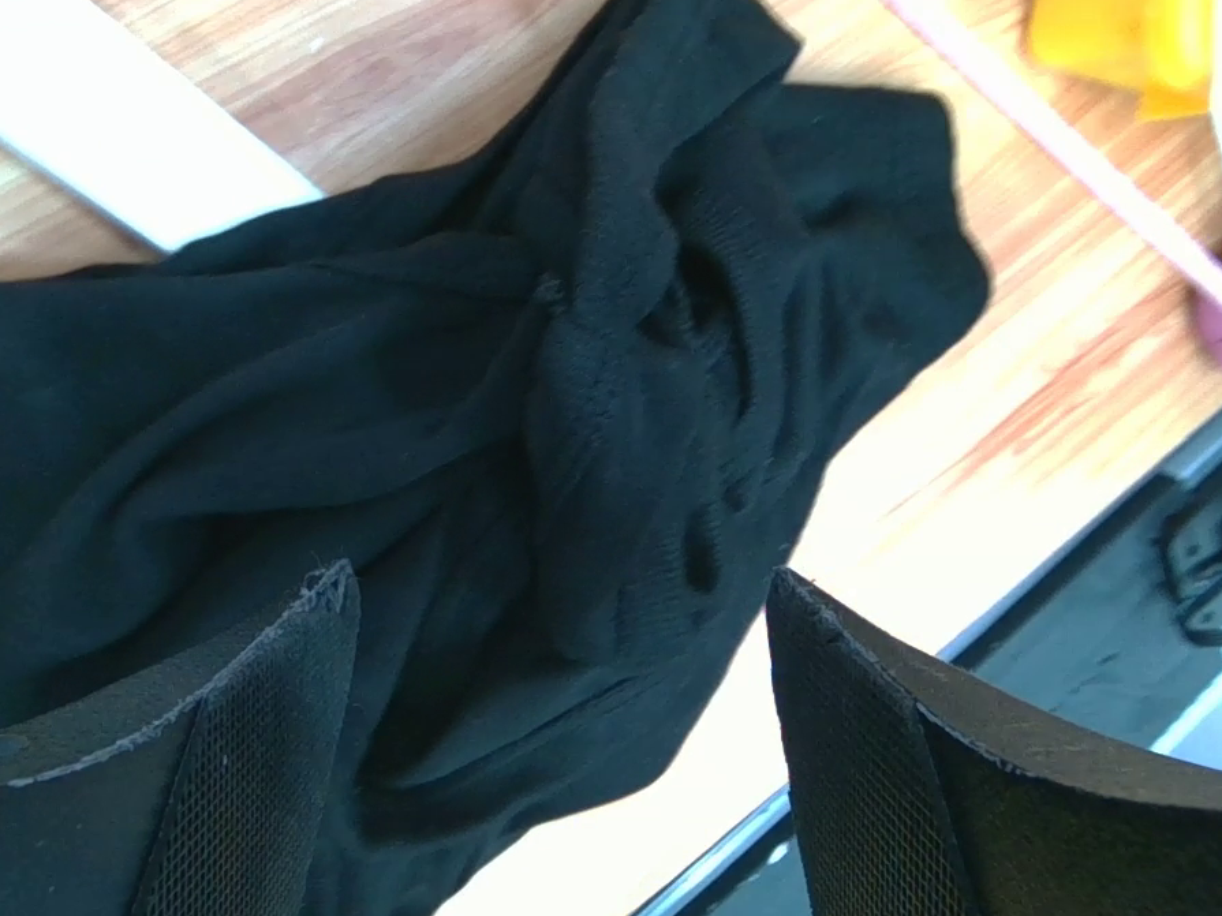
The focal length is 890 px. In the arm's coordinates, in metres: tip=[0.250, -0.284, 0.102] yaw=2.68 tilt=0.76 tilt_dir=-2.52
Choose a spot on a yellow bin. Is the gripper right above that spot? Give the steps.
Yellow bin: pixel (1118, 29)
Spot straight below the gripper: (453, 504)
Error right in the image ≈ 0.195 m
Error up in the image ≈ 0.122 m
Image right, in the arm's axes = (cos(yaw), sin(yaw)) = (cos(2.68), sin(2.68)) = (-0.895, 0.445)
Image up, in the arm's axes = (-sin(yaw), cos(yaw)) = (-0.445, -0.895)
Move = error right * image right + error up * image up = 0.195 * (-0.895, 0.445) + 0.122 * (-0.445, -0.895) = (-0.229, -0.022) m
New position = tip + move = (0.250, -0.284) + (-0.229, -0.022) = (0.021, -0.306) m
Length of the move = sqrt((-0.229)^2 + (-0.022)^2) = 0.230 m
Lined up (within 0.02 m)? 0.230 >= 0.02, so no
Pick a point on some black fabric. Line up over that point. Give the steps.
Black fabric: pixel (500, 381)
Spot straight below the gripper: (453, 504)
Error right in the image ≈ 0.009 m
Error up in the image ≈ 0.029 m
Image right, in the arm's axes = (cos(yaw), sin(yaw)) = (cos(2.68), sin(2.68)) = (-0.895, 0.445)
Image up, in the arm's axes = (-sin(yaw), cos(yaw)) = (-0.445, -0.895)
Move = error right * image right + error up * image up = 0.009 * (-0.895, 0.445) + 0.029 * (-0.445, -0.895) = (-0.021, -0.022) m
New position = tip + move = (0.250, -0.284) + (-0.021, -0.022) = (0.229, -0.306) m
Length of the move = sqrt((-0.021)^2 + (-0.022)^2) = 0.030 m
Lined up before the move (within 0.02 m)? 0.030 >= 0.02, so no
